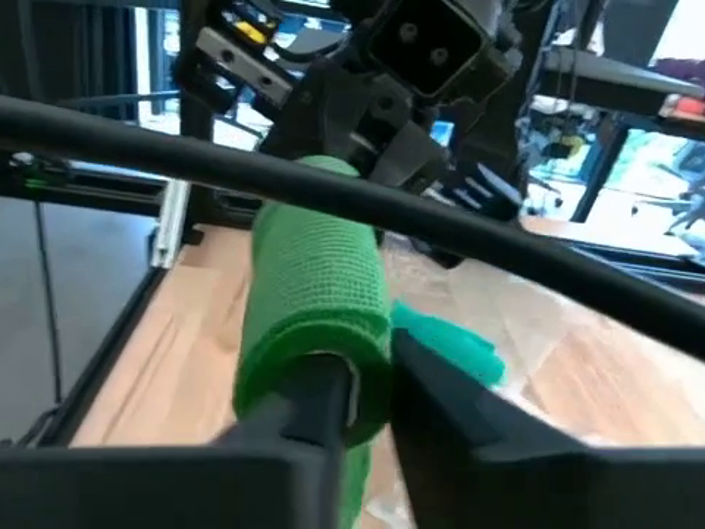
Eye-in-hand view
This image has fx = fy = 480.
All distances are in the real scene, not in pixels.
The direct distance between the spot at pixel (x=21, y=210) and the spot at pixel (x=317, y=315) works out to 2.297 m.
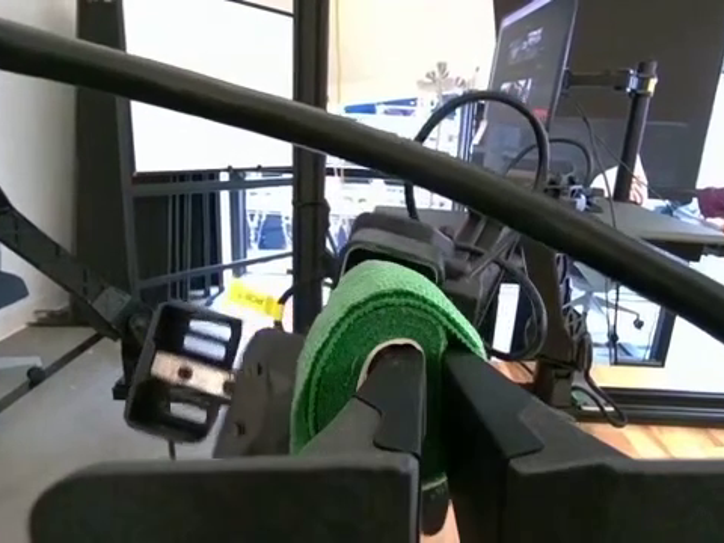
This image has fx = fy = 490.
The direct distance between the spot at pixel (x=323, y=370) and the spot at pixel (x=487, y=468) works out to 0.051 m.
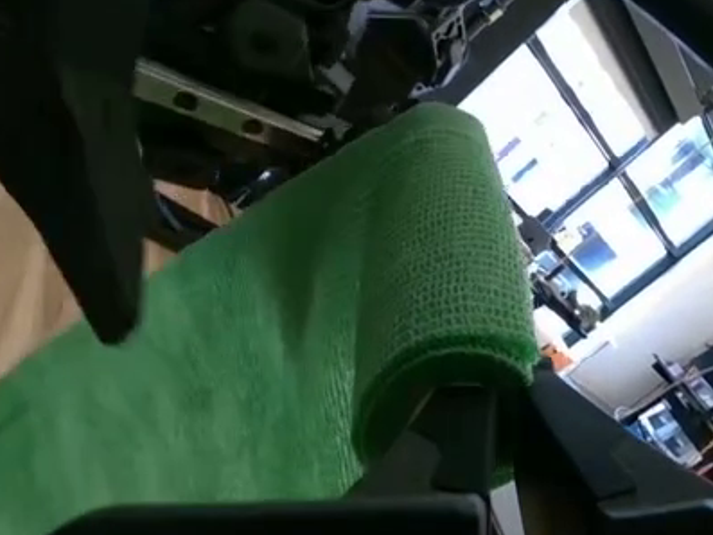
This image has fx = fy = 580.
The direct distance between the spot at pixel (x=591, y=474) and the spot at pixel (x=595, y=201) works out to 4.774 m.
